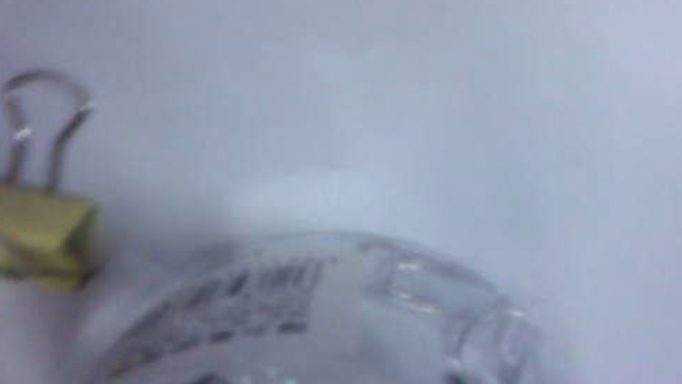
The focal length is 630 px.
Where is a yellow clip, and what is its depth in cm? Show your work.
Pixel: (31, 233)
Endpoints: (12, 278), (26, 73)
Size in pixels = sqrt((26 - 12)**2 + (278 - 73)**2) = 205 px
Physical size ~ 3.6 cm
Depth = focal length * physical size / size in pixels = 630 * 3.6 / 205 = 11.1 cm
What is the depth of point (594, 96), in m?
0.11
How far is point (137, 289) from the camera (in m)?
0.12
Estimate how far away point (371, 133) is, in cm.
11.2
